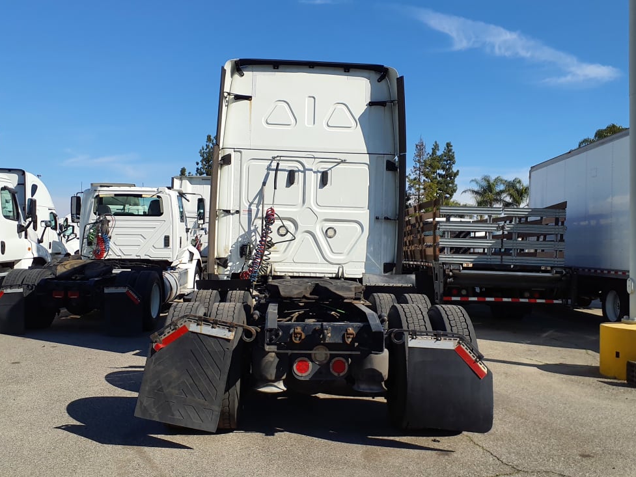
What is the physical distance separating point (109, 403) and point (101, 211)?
760cm

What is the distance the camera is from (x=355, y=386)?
5122mm

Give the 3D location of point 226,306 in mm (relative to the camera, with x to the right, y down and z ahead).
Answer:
(-792, 589, 5382)

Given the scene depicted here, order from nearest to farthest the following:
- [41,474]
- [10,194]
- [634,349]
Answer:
[41,474], [634,349], [10,194]

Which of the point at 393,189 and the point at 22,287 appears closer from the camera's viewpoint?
the point at 393,189

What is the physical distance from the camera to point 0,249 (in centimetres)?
1249

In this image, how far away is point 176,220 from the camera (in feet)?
43.4

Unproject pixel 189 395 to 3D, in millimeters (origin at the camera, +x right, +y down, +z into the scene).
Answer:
(-988, 1206, 4787)

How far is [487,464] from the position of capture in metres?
4.69

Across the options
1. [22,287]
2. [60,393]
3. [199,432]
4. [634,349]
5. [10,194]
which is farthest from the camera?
[10,194]

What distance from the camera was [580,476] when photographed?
450 centimetres

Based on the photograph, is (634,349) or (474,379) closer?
(474,379)

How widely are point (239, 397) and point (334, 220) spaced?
3.43m

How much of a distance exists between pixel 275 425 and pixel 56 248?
47.2 ft

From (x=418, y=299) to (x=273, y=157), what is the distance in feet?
8.77

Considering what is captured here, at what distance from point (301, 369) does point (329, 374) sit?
0.75 ft

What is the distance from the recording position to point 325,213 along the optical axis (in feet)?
26.6

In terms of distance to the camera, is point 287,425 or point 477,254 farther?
point 477,254

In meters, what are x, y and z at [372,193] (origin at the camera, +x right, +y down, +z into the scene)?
(0.72, -0.59, 8.18)

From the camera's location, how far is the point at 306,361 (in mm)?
5010

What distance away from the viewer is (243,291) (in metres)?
7.06

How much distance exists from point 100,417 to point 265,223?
3189mm

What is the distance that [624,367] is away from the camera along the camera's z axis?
7953 mm
